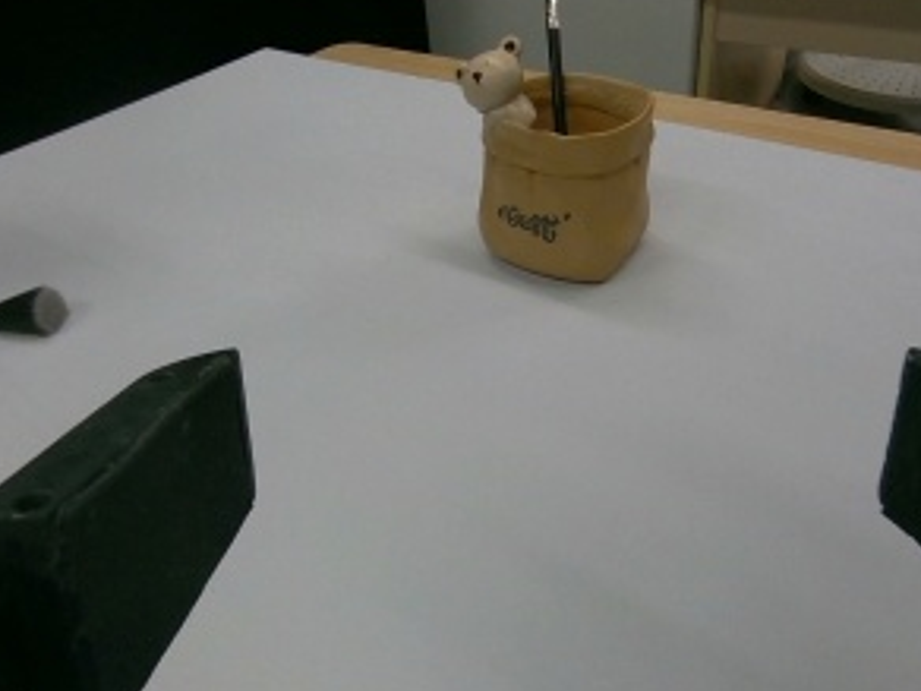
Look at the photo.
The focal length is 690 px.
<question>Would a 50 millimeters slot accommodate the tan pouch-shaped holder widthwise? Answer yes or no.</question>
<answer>no</answer>
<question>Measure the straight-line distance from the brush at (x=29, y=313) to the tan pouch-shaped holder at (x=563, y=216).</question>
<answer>257 millimeters</answer>
